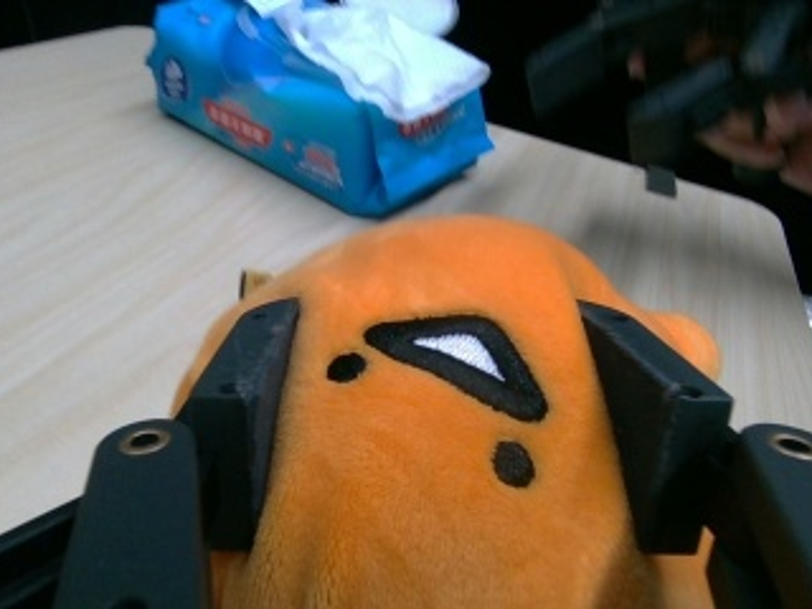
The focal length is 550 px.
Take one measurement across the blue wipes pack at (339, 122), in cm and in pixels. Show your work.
Real span ≈ 22.0 cm
Opposite edges: (149, 56), (465, 167)
Span in pixels = √((465 − 149)² + (167 − 56)²) = 335 px
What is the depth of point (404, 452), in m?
0.066
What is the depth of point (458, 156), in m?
0.337
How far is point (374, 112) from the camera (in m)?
0.277
